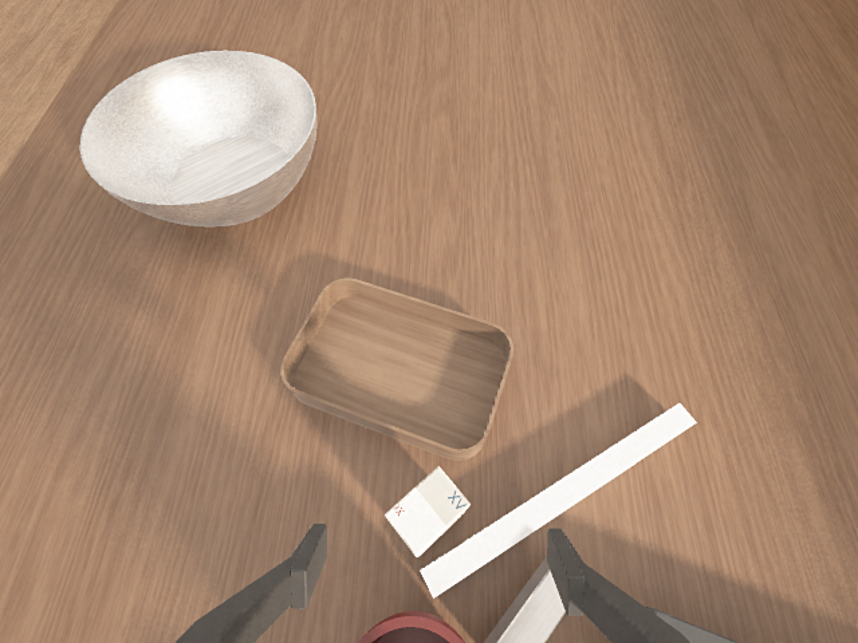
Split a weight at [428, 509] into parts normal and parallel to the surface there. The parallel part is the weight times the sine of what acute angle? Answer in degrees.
0°.
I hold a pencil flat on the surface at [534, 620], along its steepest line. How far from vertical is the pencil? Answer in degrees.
90°.
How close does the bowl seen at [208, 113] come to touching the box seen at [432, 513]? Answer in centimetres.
21.4 cm.
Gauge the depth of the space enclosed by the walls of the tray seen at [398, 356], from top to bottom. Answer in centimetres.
2.2 cm.
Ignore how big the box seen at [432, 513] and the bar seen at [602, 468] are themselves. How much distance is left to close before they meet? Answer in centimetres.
0.6 cm.
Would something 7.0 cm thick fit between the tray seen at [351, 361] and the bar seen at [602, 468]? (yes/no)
No.
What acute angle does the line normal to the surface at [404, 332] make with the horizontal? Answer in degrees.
90°.
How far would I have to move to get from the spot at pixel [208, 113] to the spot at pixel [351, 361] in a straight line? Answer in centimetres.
26.4 cm.
